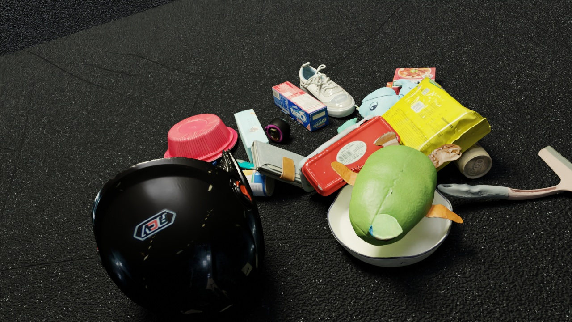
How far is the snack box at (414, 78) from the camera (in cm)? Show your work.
Endpoints: (386, 86), (435, 68)
Actual size ≈ 13.8 cm
Apparent size = √((435 - 386)² + (86 - 68)²) = 52 px
Focal length ≈ 410 px
Depth = focal length × actual size / apparent size = 410 × 13.8 / 52 = 108.8 cm
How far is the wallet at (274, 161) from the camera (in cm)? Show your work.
Endpoints: (253, 141), (302, 187)
Actual size ≈ 13.7 cm
Apparent size = √((302 - 253)² + (187 - 141)²) = 67 px
Depth = focal length × actual size / apparent size = 410 × 13.7 / 67 = 83.8 cm
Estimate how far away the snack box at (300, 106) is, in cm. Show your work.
Endpoints: (273, 86), (326, 125)
Actual size ≈ 17.4 cm
Apparent size = √((326 - 273)² + (125 - 86)²) = 66 px
Depth = focal length × actual size / apparent size = 410 × 17.4 / 66 = 108.1 cm
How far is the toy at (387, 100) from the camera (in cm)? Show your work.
Endpoints: (361, 116), (408, 79)
Actual size ≈ 14.4 cm
Apparent size = √((408 - 361)² + (116 - 79)²) = 60 px
Depth = focal length × actual size / apparent size = 410 × 14.4 / 60 = 98.4 cm
